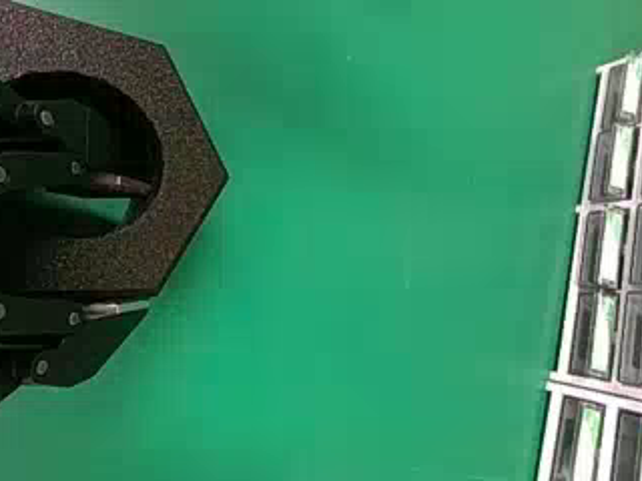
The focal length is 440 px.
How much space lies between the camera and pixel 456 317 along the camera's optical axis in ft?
1.019

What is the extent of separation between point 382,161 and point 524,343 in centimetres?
20.7

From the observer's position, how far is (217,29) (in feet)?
0.699

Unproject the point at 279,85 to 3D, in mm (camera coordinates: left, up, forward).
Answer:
(22, 83, 232)

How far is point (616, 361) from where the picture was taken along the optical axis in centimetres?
33.4

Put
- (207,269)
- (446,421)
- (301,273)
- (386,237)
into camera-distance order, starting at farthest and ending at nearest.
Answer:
(446,421) → (386,237) → (301,273) → (207,269)

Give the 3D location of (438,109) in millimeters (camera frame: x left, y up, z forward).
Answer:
(-82, 92, 304)

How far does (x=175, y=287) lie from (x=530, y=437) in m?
0.324

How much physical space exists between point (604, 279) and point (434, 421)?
19.6 cm

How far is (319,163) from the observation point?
0.245m

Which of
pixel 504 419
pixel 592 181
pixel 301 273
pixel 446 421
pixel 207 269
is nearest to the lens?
pixel 207 269

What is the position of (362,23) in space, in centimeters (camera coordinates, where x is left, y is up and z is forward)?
(-2.5, 13.4, 26.6)

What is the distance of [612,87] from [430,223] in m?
0.287

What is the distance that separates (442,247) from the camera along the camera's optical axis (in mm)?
304

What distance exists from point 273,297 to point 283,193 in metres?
0.055

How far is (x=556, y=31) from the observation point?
1.322 feet

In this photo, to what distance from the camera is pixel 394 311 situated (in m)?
0.276

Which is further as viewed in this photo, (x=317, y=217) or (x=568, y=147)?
(x=568, y=147)

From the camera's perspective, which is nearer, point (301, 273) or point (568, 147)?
point (301, 273)

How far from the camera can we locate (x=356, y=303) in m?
0.259

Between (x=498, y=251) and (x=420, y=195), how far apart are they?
0.317 ft

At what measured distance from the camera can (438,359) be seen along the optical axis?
299mm

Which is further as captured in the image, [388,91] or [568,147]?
[568,147]
